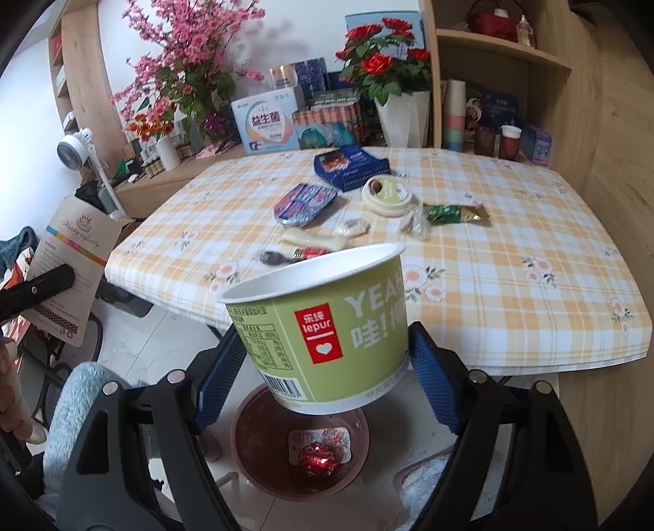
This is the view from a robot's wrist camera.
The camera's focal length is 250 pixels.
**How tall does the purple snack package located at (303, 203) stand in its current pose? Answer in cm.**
Its top is 3.0 cm up.

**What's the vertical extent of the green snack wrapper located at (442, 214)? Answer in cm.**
It stands 2.3 cm high.

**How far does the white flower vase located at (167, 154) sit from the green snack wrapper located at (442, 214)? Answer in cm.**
About 135.9 cm, straight-line.

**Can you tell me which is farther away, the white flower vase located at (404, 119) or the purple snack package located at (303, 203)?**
It would be the white flower vase.

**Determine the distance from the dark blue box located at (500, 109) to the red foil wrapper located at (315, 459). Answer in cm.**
Estimated: 124.6 cm.

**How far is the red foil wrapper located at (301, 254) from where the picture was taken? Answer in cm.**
I'd say 35.2 cm.

